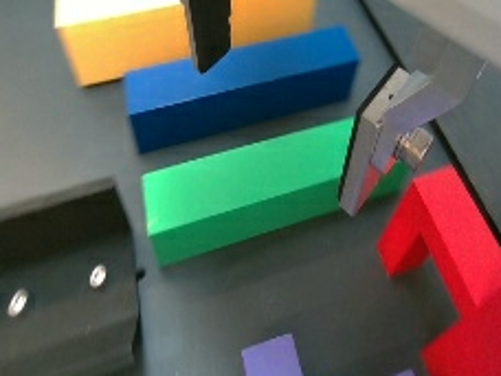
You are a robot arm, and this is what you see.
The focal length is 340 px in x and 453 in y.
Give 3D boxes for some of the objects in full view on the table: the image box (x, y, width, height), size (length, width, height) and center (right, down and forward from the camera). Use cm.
- blue rectangular block: [123, 26, 235, 126]; [19.4, 3.8, 3.7]; [-0.4, -6.5, 30.1] cm

